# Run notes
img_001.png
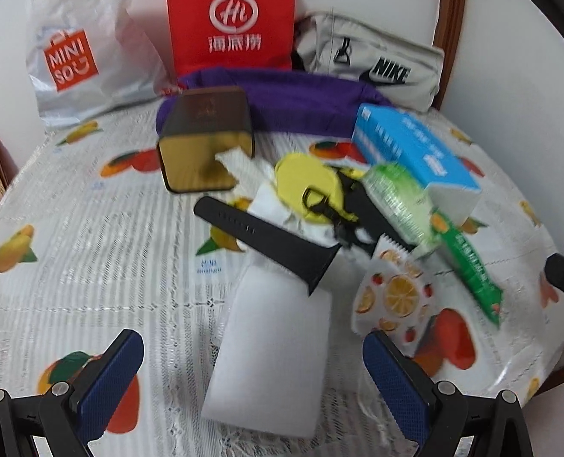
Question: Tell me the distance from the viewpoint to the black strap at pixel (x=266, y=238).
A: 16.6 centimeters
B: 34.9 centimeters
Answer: A: 16.6 centimeters

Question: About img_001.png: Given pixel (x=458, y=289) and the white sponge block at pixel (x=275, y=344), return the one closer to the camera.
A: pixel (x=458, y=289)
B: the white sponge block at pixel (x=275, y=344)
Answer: B: the white sponge block at pixel (x=275, y=344)

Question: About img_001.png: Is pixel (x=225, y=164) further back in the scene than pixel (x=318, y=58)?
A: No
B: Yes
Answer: A: No

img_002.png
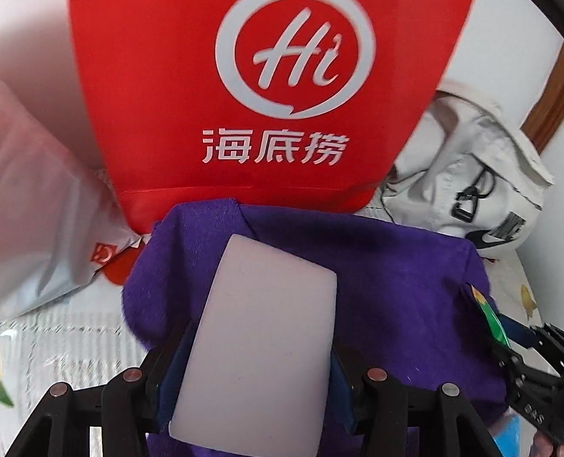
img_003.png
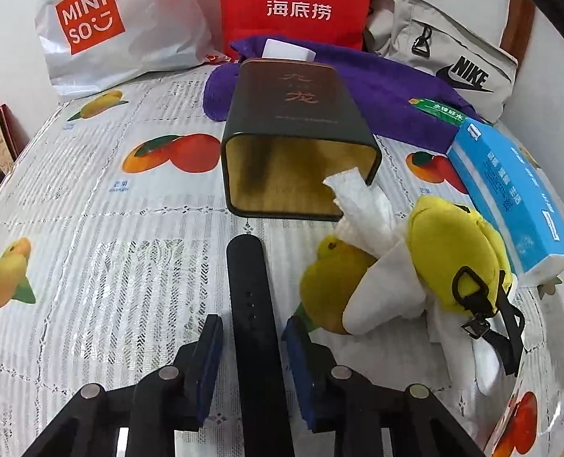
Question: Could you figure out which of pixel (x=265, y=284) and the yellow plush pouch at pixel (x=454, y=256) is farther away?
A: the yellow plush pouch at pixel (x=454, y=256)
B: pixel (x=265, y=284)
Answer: B: pixel (x=265, y=284)

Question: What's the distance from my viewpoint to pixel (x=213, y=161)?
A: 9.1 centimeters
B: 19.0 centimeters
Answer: B: 19.0 centimeters

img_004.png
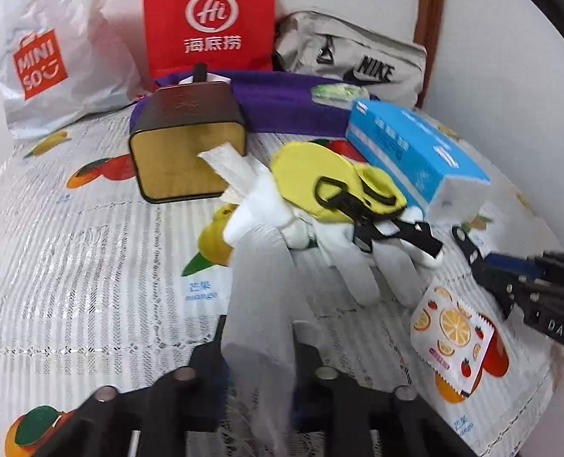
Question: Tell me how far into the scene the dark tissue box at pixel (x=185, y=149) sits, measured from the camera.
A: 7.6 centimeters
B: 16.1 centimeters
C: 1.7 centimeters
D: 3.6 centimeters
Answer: B: 16.1 centimeters

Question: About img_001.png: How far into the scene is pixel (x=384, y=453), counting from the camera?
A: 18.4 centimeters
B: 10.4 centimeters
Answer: B: 10.4 centimeters

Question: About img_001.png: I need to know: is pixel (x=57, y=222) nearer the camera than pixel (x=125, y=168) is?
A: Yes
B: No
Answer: A: Yes

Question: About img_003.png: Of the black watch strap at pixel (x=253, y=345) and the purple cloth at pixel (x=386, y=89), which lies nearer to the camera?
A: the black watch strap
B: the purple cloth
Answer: A: the black watch strap

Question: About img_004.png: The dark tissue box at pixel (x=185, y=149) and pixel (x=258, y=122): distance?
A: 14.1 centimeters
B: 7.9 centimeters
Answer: A: 14.1 centimeters

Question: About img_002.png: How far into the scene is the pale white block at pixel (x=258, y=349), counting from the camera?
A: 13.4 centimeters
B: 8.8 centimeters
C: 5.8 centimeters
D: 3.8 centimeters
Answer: B: 8.8 centimeters

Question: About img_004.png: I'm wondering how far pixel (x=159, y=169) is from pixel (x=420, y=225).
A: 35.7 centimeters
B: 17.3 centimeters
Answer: B: 17.3 centimeters

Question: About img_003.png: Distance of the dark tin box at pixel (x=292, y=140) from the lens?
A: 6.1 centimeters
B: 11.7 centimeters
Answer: B: 11.7 centimeters

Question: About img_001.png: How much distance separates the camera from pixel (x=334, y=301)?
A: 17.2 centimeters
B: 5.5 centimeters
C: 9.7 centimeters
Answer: A: 17.2 centimeters

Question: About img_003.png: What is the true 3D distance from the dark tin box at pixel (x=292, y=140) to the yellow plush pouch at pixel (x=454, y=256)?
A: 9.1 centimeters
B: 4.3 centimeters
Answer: A: 9.1 centimeters

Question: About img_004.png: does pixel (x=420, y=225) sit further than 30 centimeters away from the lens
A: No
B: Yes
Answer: A: No

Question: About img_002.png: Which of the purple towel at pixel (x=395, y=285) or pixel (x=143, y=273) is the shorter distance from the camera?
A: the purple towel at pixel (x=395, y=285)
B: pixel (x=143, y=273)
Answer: B: pixel (x=143, y=273)

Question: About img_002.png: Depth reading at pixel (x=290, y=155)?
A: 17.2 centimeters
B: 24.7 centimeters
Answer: A: 17.2 centimeters

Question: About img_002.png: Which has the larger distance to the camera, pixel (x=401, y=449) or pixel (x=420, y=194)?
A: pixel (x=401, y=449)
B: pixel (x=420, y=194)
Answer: B: pixel (x=420, y=194)

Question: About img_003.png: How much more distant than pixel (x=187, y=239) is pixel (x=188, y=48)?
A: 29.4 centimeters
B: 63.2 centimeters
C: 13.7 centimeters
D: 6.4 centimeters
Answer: C: 13.7 centimeters

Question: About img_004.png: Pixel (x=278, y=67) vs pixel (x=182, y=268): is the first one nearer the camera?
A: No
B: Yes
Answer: A: No

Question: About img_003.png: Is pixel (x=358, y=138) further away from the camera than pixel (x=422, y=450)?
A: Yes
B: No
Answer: A: Yes

